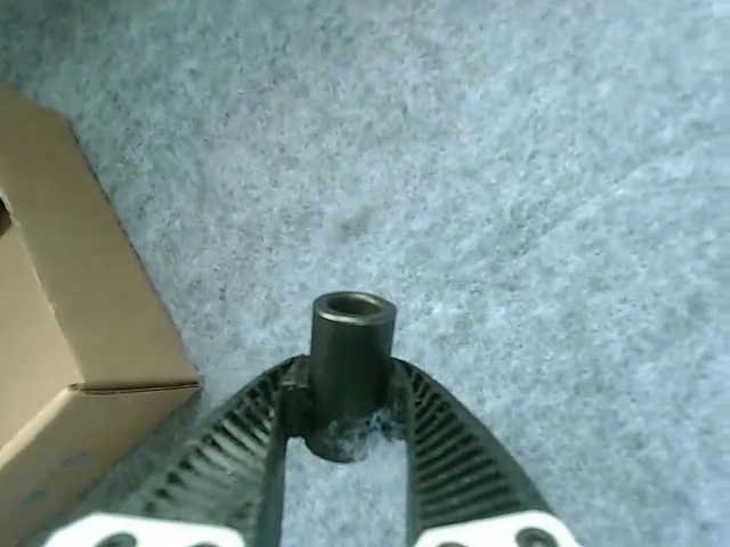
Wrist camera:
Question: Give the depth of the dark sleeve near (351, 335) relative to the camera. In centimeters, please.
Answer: 10 centimeters or so.

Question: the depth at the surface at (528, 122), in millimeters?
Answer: About 154 millimeters from the camera.

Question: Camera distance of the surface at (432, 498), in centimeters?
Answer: It's roughly 8 centimeters from the lens.

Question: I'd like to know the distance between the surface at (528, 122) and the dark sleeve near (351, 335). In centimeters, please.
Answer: My estimate is 9 centimeters.

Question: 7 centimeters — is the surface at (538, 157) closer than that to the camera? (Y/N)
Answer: N.

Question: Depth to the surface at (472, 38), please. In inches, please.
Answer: Roughly 6 inches from the viewpoint.

